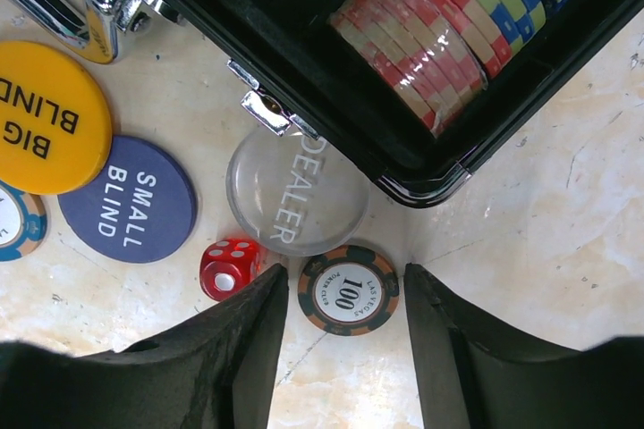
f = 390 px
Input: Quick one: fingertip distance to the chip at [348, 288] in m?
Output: 0.007 m
